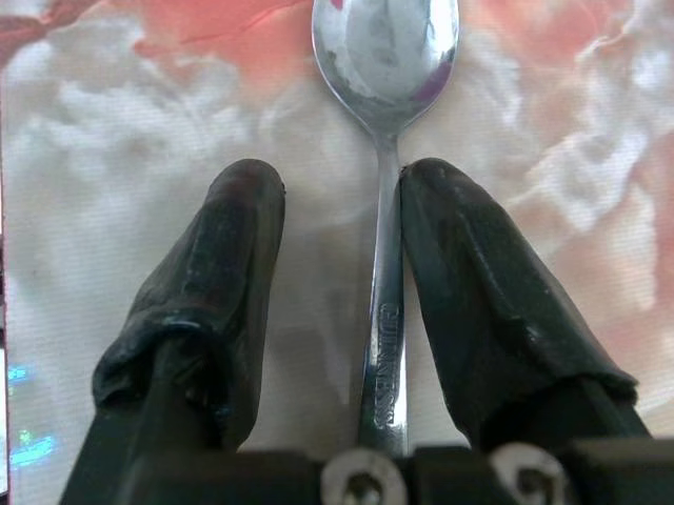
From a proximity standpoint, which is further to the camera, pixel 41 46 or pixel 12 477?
pixel 41 46

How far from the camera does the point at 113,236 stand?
9.7 centimetres

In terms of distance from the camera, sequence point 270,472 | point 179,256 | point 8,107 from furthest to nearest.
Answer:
point 8,107 > point 179,256 > point 270,472

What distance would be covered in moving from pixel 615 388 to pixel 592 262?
0.204 ft

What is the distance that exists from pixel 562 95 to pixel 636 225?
46mm

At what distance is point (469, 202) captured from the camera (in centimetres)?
7.7

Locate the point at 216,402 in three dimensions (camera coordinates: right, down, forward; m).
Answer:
(-0.018, 0.023, 0.062)

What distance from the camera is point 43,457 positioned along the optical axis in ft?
0.262

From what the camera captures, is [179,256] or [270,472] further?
[179,256]

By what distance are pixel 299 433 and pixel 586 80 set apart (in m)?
0.138

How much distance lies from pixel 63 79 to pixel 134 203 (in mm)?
41

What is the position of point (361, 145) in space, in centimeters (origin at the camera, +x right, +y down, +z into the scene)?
(0.7, -2.8, 11.6)

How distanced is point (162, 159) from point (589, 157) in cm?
12.1

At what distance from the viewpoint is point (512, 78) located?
0.424 ft

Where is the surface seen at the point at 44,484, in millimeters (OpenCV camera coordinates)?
(-55, 45, 78)

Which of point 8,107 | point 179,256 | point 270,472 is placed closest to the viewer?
point 270,472

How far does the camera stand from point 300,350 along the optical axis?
94 mm

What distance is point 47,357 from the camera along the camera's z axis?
8.6 centimetres

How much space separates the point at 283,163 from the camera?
0.353 ft

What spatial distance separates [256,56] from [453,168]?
63mm

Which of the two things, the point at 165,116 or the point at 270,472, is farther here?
the point at 165,116

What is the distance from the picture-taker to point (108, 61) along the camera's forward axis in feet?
0.367

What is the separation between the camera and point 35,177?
0.321 ft
